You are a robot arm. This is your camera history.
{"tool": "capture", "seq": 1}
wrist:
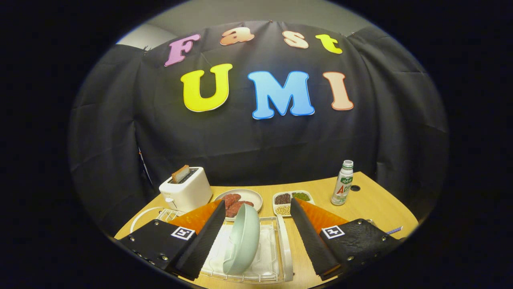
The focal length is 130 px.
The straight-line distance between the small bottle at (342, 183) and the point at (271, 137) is 44 centimetres.
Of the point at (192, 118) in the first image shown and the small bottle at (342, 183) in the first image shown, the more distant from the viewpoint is the point at (192, 118) in the first image shown.
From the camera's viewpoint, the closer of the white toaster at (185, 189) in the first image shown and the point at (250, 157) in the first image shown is the white toaster at (185, 189) in the first image shown.
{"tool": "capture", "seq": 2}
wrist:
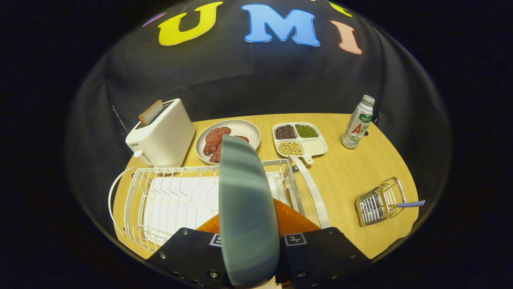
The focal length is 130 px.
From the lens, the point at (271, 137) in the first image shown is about 69 centimetres away.
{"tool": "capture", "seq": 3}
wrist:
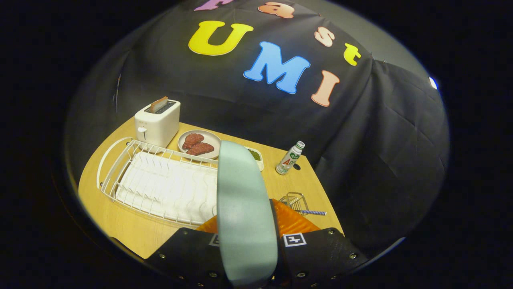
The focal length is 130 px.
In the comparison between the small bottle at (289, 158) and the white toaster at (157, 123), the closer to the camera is the white toaster.
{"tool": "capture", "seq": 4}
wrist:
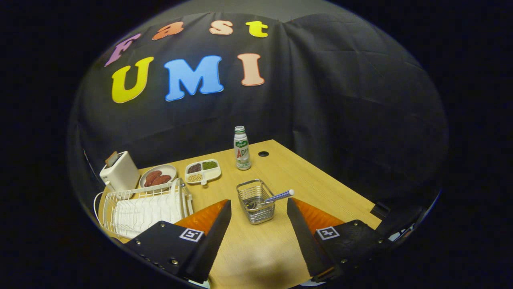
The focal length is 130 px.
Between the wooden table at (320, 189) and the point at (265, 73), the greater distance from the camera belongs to the point at (265, 73).
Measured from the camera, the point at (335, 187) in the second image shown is 27 centimetres away.
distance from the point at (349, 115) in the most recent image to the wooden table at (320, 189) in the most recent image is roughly 54 centimetres
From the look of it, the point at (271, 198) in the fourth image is 27 centimetres from the camera.
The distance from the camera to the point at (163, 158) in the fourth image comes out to 64 centimetres.
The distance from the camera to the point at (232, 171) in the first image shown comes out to 71 centimetres.
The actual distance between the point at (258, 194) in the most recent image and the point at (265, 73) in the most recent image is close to 90 centimetres.
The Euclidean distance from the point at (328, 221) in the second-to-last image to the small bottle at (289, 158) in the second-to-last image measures 38 centimetres.
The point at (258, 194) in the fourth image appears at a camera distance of 35 centimetres.
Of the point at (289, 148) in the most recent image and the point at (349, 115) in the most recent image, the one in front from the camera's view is the point at (349, 115) in the most recent image.
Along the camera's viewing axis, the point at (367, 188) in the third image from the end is 25 centimetres out.
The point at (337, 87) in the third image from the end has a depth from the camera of 55 centimetres.
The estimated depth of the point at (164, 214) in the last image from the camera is 28 centimetres.
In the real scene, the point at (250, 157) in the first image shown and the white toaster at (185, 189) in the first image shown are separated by 41 centimetres, point to point.
